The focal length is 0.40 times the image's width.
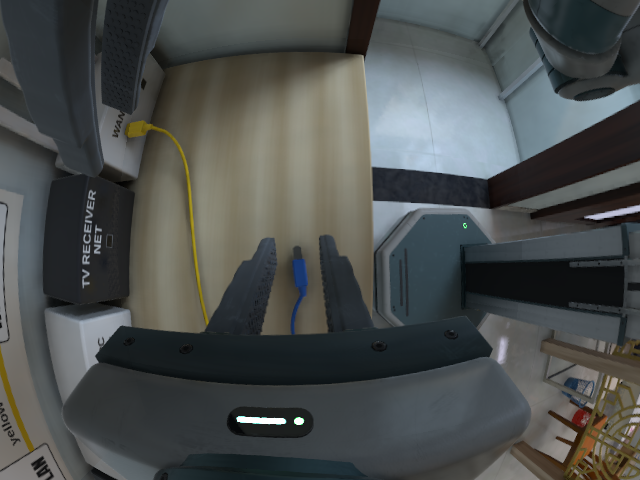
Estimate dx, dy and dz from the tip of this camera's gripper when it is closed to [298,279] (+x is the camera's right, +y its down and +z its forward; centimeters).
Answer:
(-0.3, 2.9, 3.6)

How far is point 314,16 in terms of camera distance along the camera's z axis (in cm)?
23.3

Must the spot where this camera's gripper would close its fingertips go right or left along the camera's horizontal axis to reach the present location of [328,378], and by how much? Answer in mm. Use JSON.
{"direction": "right", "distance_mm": 20}

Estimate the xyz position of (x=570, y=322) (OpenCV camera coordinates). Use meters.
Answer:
(0.575, 0.189, 0.368)

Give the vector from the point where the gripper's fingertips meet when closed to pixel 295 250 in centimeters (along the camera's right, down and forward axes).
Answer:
(-0.6, 0.2, 4.0)

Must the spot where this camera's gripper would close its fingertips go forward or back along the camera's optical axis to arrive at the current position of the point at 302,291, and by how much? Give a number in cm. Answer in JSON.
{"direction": "forward", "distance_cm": 3.9}

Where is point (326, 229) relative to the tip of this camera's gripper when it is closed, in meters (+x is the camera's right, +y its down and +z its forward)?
(0.025, -0.019, 0.056)

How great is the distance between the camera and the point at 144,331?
73mm

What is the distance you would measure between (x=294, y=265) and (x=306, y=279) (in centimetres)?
1.8

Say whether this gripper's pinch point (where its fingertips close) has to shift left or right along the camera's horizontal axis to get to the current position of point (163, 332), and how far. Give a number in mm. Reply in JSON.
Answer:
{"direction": "left", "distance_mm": 36}

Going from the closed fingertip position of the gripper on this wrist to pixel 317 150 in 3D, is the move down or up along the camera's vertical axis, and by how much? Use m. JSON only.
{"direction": "up", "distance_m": 0.106}

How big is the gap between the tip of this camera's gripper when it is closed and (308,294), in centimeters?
6.9

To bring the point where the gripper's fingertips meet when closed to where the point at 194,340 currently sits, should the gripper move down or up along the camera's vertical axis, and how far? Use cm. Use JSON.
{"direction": "down", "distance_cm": 2.4}

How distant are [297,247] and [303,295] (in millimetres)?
47

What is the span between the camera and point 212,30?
23.9 centimetres

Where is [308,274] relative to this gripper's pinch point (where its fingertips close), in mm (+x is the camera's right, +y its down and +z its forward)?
(6, 27, 51)

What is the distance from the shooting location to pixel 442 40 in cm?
129.3

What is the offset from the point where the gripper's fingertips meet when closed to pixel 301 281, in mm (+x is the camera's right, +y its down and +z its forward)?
(0, 31, 36)

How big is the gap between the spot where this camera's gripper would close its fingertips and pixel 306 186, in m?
0.09
